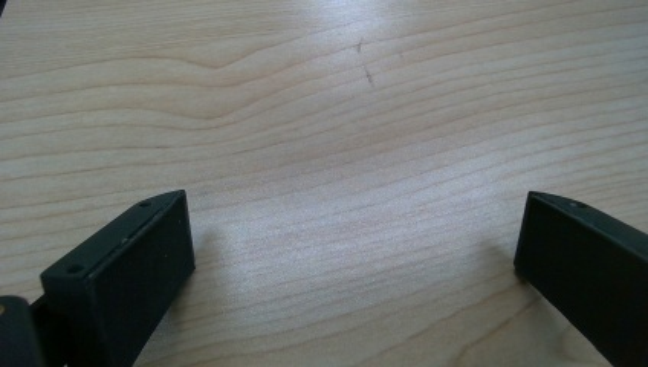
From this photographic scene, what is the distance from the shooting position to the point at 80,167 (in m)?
0.111

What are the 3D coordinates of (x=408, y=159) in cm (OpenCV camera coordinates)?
(2.8, -0.8, 11.1)

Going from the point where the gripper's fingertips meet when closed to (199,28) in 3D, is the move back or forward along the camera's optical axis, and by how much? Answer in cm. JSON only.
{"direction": "forward", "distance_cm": 2.7}

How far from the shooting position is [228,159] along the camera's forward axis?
11.2cm

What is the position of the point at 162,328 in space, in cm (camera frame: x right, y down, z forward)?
(-4.3, 3.9, 8.8)

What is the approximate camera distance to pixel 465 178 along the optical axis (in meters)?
0.108

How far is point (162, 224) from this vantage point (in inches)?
2.87

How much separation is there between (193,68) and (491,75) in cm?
11.7

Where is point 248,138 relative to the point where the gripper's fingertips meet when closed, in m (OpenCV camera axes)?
(-0.036, -0.023, 0.002)

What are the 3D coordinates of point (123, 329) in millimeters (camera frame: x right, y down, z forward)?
(-38, 27, 62)

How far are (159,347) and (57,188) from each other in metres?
0.064

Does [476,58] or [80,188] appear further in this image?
[476,58]

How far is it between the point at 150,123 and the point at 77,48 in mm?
55

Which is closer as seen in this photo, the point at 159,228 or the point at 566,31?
the point at 159,228

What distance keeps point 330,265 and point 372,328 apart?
0.79 inches

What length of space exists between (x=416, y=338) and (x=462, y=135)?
0.069 metres

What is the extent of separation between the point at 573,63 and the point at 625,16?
41 mm

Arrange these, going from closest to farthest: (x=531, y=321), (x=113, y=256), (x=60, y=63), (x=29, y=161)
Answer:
(x=113, y=256) < (x=531, y=321) < (x=29, y=161) < (x=60, y=63)

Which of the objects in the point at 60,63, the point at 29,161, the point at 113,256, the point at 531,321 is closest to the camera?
the point at 113,256

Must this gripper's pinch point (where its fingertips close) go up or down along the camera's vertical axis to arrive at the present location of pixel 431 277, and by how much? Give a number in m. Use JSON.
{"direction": "down", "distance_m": 0.019}

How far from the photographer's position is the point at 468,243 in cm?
9.8

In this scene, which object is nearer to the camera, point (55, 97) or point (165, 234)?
point (165, 234)

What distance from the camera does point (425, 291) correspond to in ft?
0.303

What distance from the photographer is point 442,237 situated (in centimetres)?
9.9

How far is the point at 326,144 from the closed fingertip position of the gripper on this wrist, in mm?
23

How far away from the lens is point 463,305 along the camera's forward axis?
3.57 inches

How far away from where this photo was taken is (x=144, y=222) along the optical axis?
0.069 meters
